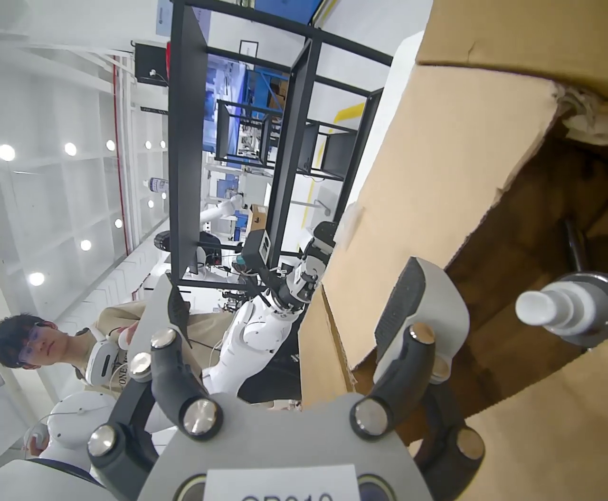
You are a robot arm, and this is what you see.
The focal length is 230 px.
Estimate the camera's range to the spot at pixel 109,481.
A. 1 in B. 2 in
B
Distance of the spot at pixel 261,431 relative to the spot at pixel 396,36?
A. 404 in B. 87 in C. 187 in
B
the spot at pixel 445,328 vs the spot at pixel 179,98, which is further away
A. the spot at pixel 179,98 B. the spot at pixel 445,328
A
Compared with the spot at pixel 323,238, is the spot at pixel 449,320 farther from the camera?
A. No B. Yes
A
Between the spot at pixel 109,481 and the spot at pixel 323,238, how far is it?
A. 14 in B. 7 in C. 30 in
A
How far into the scene is the spot at pixel 396,36, counting from the camera?
A. 6 in B. 28 in C. 13 in D. 59 in
D
